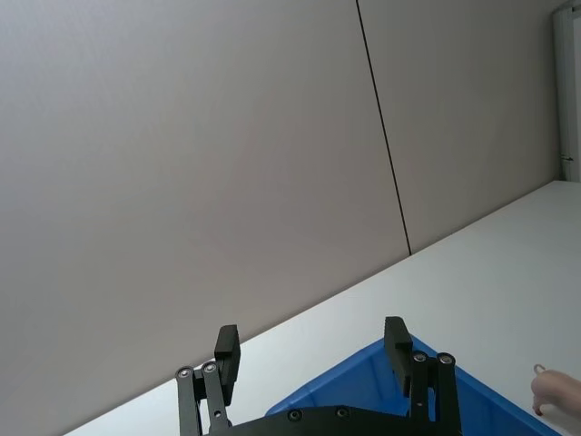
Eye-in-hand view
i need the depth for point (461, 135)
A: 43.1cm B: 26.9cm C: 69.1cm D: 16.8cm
C
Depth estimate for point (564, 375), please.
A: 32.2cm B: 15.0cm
A
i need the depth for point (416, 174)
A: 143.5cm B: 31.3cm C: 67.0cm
C
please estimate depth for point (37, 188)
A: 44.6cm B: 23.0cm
A
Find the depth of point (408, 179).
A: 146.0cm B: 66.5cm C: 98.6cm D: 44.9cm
B
